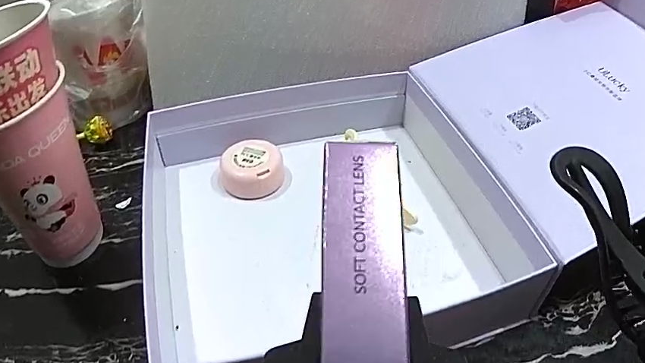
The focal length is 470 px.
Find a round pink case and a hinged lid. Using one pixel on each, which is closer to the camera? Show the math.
Round pink case: pixel (253, 171), depth: about 33.7 cm
Hinged lid: pixel (583, 116), depth: about 30.4 cm
Comparison: 30.4 < 33.7
Answer: hinged lid
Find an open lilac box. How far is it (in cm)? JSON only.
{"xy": [180, 283], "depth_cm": 28.6}
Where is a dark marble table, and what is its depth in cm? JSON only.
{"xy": [6, 359], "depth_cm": 23.0}
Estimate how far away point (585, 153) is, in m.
0.13
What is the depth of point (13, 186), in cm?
22.5
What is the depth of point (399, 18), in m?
0.38
